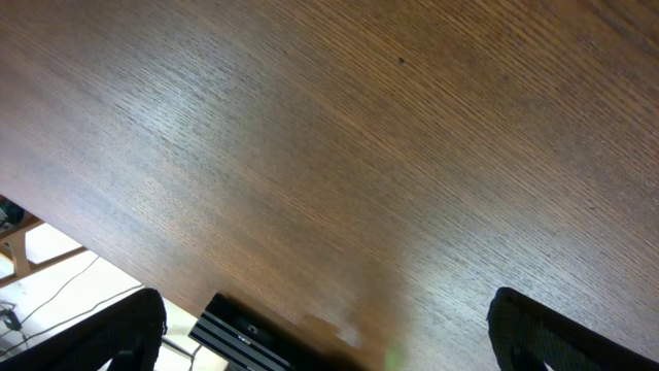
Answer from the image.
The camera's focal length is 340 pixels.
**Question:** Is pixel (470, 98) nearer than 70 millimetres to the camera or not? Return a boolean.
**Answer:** False

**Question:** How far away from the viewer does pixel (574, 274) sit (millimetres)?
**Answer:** 206

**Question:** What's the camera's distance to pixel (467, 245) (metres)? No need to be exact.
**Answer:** 0.22

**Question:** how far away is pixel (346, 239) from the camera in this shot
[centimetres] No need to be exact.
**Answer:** 24

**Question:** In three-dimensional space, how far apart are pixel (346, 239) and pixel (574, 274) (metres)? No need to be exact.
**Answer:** 0.15

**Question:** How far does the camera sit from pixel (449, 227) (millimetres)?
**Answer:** 214

